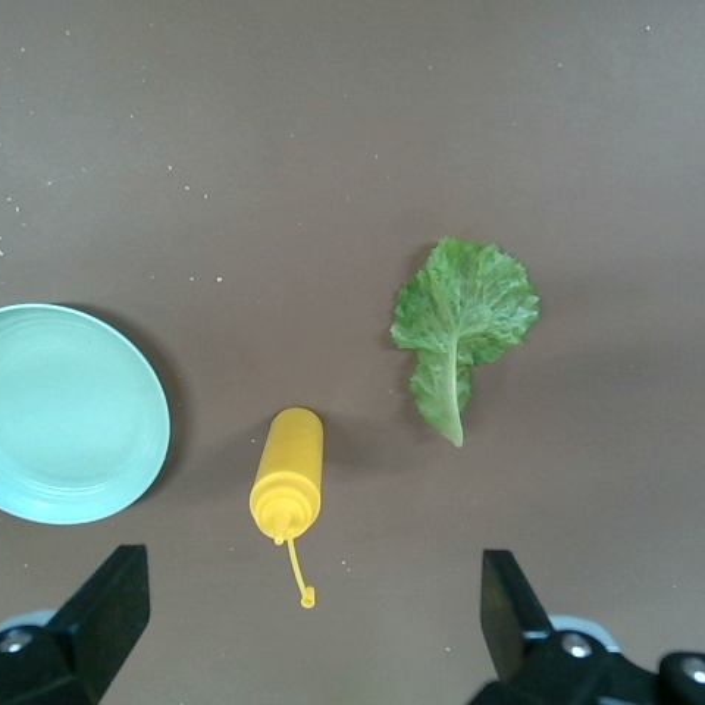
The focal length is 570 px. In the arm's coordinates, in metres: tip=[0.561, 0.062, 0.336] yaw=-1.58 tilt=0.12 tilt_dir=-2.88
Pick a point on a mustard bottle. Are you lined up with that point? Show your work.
Mustard bottle: pixel (287, 488)
Spot straight below the gripper: (328, 336)
Error right in the picture ≈ -0.027 m
Error up in the picture ≈ -0.069 m
Picture right, in the arm's axes = (cos(yaw), sin(yaw)) = (cos(-1.58), sin(-1.58)) = (-0.009, -1.000)
Picture up, in the arm's axes = (-sin(yaw), cos(yaw)) = (1.000, -0.009)
Move = error right · picture right + error up · picture up = -0.027 · (-0.009, -1.000) + (-0.069) · (1.000, -0.009) = (-0.069, 0.028) m
Target = tip + move = (0.561, 0.062) + (-0.069, 0.028) = (0.492, 0.090) m
Length of the move = √((-0.069)² + 0.028²) = 0.074 m
Lined up (within 0.02 m)? 0.074 ≥ 0.02, so no
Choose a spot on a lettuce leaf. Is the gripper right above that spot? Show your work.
Lettuce leaf: pixel (469, 307)
Spot straight below the gripper: (328, 336)
Error right in the picture ≈ 0.118 m
Error up in the picture ≈ 0.025 m
Picture right, in the arm's axes = (cos(yaw), sin(yaw)) = (cos(-1.58), sin(-1.58)) = (-0.009, -1.000)
Picture up, in the arm's axes = (-sin(yaw), cos(yaw)) = (1.000, -0.009)
Move = error right · picture right + error up · picture up = 0.118 · (-0.009, -1.000) + 0.025 · (1.000, -0.009) = (0.024, -0.118) m
Target = tip + move = (0.561, 0.062) + (0.024, -0.118) = (0.585, -0.056) m
Length of the move = √(0.024² + (-0.118)²) = 0.120 m
Lined up (within 0.02 m)? 0.120 ≥ 0.02, so no
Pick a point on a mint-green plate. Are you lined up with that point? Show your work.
Mint-green plate: pixel (52, 425)
Spot straight below the gripper: (328, 336)
Error right in the picture ≈ -0.245 m
Error up in the picture ≈ -0.073 m
Picture right, in the arm's axes = (cos(yaw), sin(yaw)) = (cos(-1.58), sin(-1.58)) = (-0.009, -1.000)
Picture up, in the arm's axes = (-sin(yaw), cos(yaw)) = (1.000, -0.009)
Move = error right · picture right + error up · picture up = -0.245 · (-0.009, -1.000) + (-0.073) · (1.000, -0.009) = (-0.071, 0.246) m
Target = tip + move = (0.561, 0.062) + (-0.071, 0.246) = (0.490, 0.308) m
Length of the move = √((-0.071)² + 0.246²) = 0.256 m
Lined up (within 0.02 m)? 0.256 ≥ 0.02, so no
